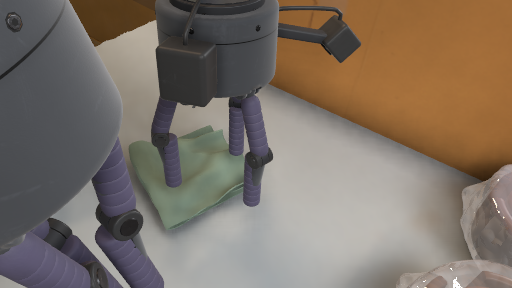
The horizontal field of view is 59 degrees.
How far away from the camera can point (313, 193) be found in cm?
43.9

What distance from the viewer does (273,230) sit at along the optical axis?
1.309ft

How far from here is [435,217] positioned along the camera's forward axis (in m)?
0.434

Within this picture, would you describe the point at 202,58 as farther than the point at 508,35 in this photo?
No

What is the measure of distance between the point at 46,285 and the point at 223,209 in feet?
0.889

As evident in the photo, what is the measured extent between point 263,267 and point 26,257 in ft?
0.851

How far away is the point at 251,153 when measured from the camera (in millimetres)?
331

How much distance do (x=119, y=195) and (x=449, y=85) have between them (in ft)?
1.208

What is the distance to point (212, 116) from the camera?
0.509m

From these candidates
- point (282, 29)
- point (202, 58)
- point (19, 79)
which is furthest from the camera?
point (282, 29)

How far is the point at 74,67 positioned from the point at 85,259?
10.2 centimetres

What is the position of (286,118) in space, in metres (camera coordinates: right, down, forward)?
(0.035, -0.029, 0.522)

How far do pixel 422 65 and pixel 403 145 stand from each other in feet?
0.333

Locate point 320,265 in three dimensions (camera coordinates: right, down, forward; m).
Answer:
(0.053, 0.100, 0.377)

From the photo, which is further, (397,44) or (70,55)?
(397,44)

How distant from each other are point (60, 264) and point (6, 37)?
0.077m

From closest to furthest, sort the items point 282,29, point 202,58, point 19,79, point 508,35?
point 19,79
point 202,58
point 282,29
point 508,35

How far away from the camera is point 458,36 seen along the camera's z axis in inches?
16.27

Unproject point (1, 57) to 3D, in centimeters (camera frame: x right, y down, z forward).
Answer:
(-5.4, -1.8, 9.7)

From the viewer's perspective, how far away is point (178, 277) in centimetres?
35.3

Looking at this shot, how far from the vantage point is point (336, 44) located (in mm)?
335

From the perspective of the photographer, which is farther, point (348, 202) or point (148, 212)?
point (348, 202)

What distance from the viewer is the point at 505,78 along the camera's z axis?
0.411 m
